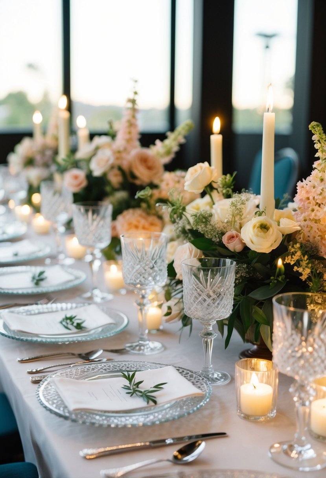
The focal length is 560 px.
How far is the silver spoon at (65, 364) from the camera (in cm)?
113.1
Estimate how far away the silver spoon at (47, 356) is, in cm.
118.5
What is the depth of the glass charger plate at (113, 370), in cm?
90.3
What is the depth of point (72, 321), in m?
1.337
